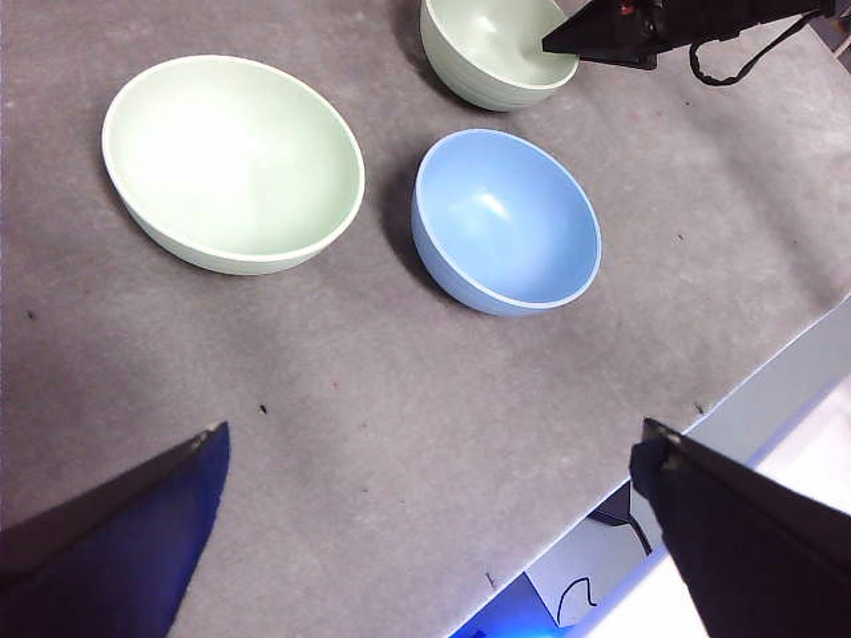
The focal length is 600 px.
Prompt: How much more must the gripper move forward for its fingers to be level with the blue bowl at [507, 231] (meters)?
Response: Looking down the gripper's axis, the fingertips are behind the blue bowl by 0.340 m.

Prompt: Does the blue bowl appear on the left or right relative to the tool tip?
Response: To bring the tool in line with the blue bowl, nudge it right.

